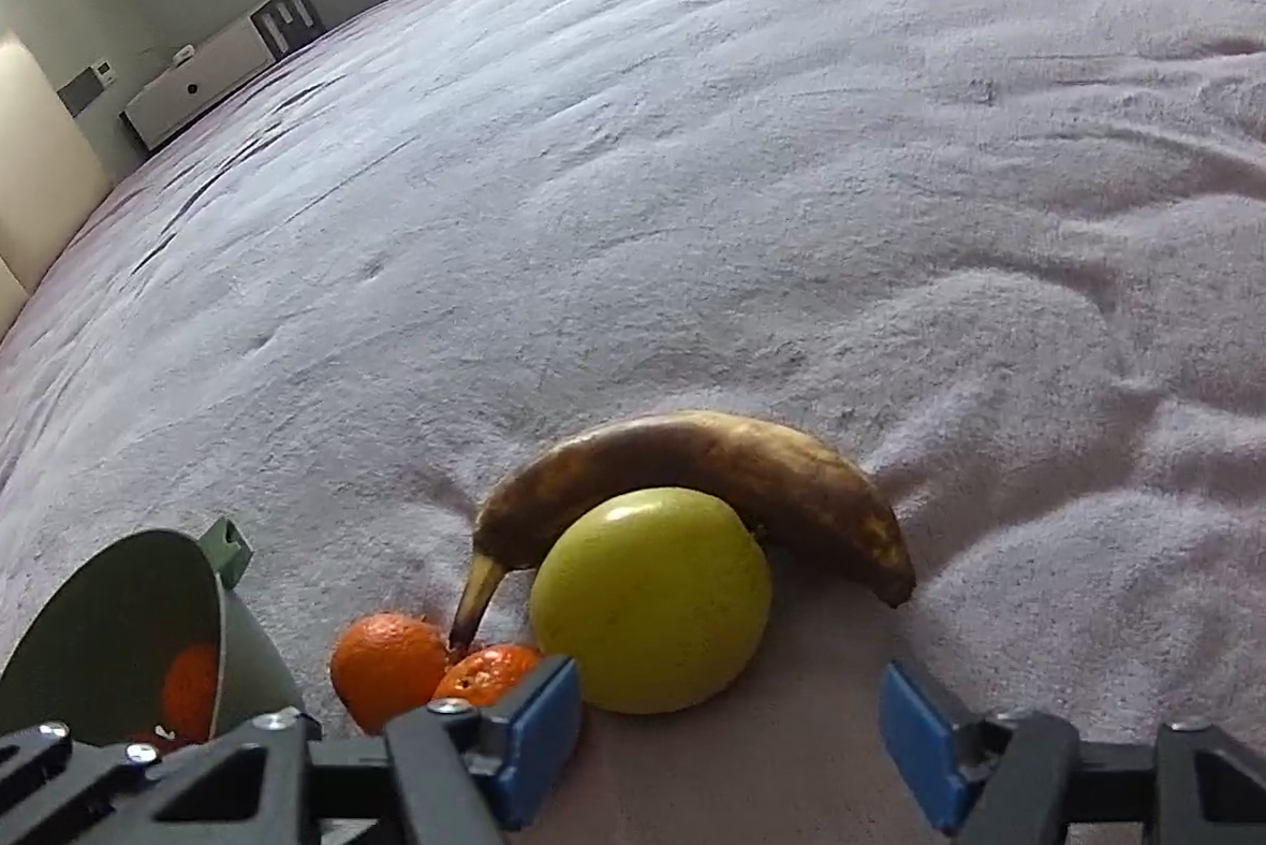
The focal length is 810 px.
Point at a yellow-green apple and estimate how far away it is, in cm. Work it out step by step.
Pixel: (654, 599)
Opposite edges: (580, 518), (730, 685)
Size in pixels = sqrt((730 - 580)^2 + (685 - 518)^2) = 224 px
Actual size: about 6.4 cm
Depth = focal length * actual size / size in pixels = 810 * 6.4 / 224 = 23.1 cm
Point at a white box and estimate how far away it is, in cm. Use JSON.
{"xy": [196, 76], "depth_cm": 150.9}
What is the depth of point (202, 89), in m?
1.531
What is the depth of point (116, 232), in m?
1.012
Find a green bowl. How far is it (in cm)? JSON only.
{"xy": [127, 628], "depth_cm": 28.4}
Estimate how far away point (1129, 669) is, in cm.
19.7
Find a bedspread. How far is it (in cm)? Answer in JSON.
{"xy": [852, 136], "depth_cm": 39.0}
